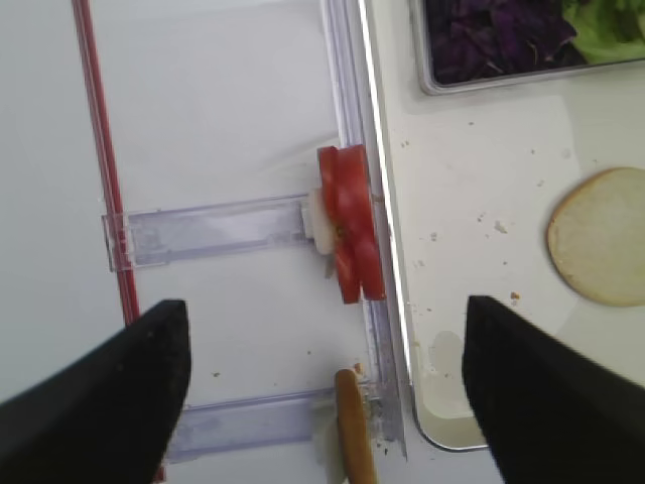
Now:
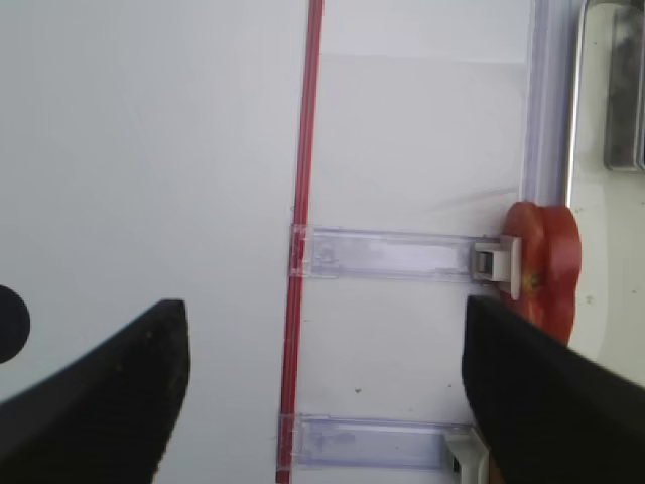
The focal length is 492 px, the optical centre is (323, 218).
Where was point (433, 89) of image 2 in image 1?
[227, 42]
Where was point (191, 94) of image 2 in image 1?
out of view
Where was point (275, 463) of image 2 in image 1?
hidden
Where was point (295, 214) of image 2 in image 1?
[107, 204]
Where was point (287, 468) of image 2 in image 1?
[161, 464]
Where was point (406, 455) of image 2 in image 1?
[277, 429]
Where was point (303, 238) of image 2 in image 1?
[121, 228]
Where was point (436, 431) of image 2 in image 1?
[303, 400]
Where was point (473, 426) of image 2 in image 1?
[336, 387]
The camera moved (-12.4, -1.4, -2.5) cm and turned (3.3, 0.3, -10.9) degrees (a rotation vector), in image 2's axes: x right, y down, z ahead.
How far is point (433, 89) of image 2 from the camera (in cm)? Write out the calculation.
Match in image 1: (227, 42)
Lens distortion: small
Corrected for the turn = (227, 42) rotated by (-3.3, -0.3, 10.9) degrees = (258, 58)
Shift in x = 258 - 433 = -175 px
Pixels from centre = 258 - 323 = -65 px
Depth = (focal length * move right - pixels from centre * move ahead) / shift = (492 * (-12.4) - (-65) * (-2.5)) / (-175) = (-6100.8 - 162.5) / (-175) = -6263.3 / (-175) = 35.8 cm
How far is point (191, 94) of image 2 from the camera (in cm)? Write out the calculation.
Match in image 1: out of view, so can't triangulate
Depth: about 36.1 cm
